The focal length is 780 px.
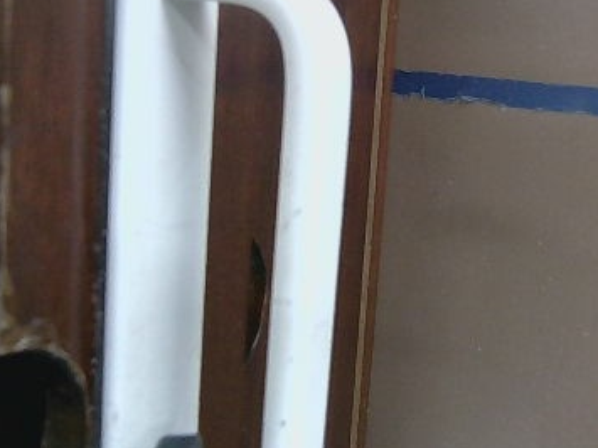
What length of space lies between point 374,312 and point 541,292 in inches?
2.58

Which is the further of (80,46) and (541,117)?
(541,117)

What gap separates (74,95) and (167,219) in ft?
0.094

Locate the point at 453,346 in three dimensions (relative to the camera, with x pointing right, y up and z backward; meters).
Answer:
(0.059, -0.046, -0.296)

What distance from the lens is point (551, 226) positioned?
0.272m

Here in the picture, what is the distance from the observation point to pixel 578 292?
0.893ft

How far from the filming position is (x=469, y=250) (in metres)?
0.287

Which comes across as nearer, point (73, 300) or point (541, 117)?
point (73, 300)

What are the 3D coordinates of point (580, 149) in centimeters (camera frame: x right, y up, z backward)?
(9.8, 2.6, -26.2)

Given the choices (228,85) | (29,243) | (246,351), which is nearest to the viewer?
(29,243)

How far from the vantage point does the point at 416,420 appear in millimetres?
309

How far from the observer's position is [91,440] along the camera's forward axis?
0.471 ft

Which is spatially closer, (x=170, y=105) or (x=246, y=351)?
(x=170, y=105)

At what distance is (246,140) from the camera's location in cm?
17.4

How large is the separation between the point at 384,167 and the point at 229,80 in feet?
0.449

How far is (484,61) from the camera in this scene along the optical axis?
271 mm

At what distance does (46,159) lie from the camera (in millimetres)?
122

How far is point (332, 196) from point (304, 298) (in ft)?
0.058

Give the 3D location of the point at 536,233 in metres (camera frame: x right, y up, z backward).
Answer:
(0.085, -0.004, -0.275)

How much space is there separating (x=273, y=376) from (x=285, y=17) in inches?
2.38

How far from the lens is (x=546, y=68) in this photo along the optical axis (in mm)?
262

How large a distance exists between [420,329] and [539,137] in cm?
8.7

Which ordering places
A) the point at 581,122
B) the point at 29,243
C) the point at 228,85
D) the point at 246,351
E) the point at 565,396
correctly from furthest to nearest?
the point at 565,396 → the point at 581,122 → the point at 246,351 → the point at 228,85 → the point at 29,243
